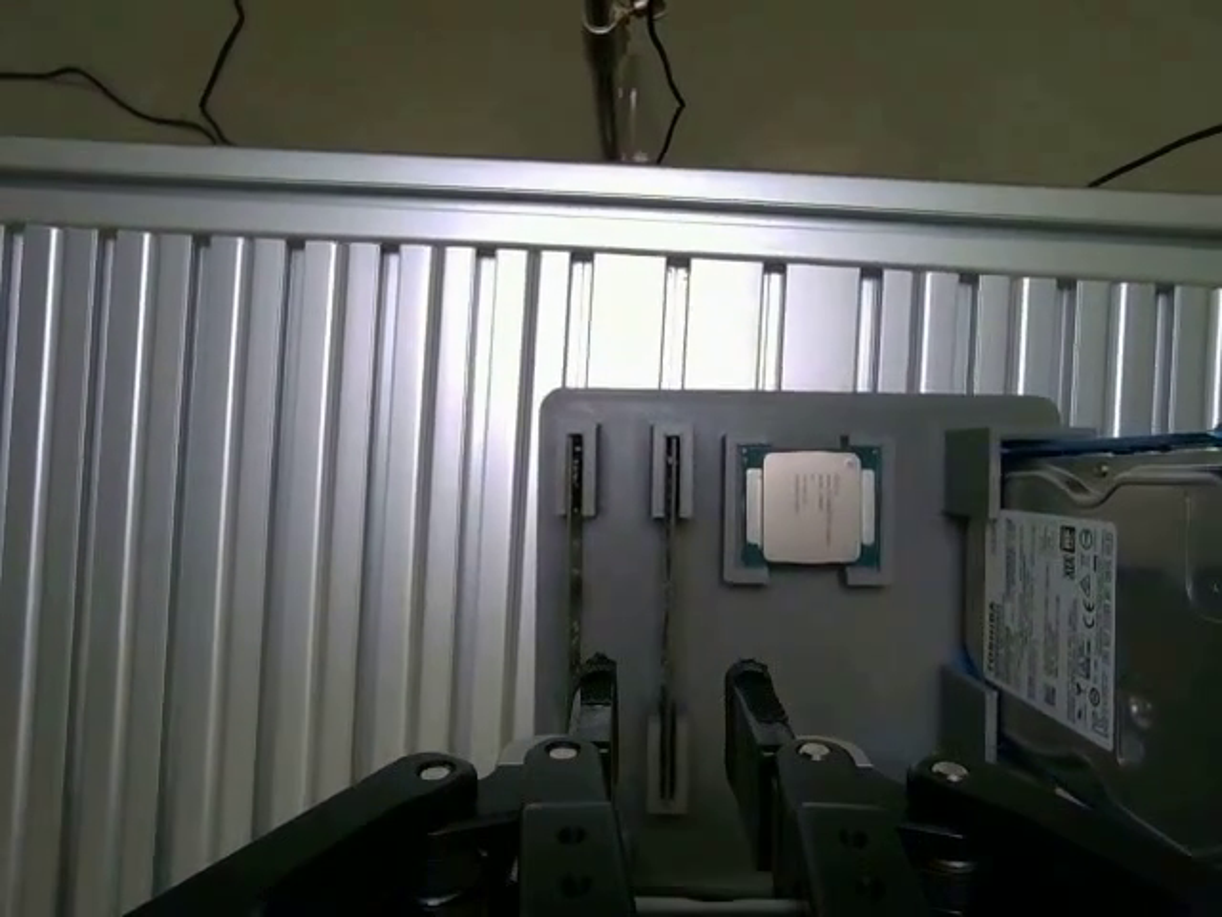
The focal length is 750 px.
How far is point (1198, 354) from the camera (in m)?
0.305
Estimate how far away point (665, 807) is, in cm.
27.9
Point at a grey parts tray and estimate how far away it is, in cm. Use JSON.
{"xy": [854, 648], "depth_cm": 29.5}
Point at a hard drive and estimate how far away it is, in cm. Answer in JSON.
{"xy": [1096, 621], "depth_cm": 20.6}
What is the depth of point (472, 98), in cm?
113.4
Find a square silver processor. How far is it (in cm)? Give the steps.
Pixel: (804, 491)
Opposite edges: (747, 508), (862, 508)
Size in the image = 862 - 747 = 115 px
True size ~ 4.3 cm
Depth = focal length * true size / size in the image = 750 * 4.3 / 115 = 28.0 cm
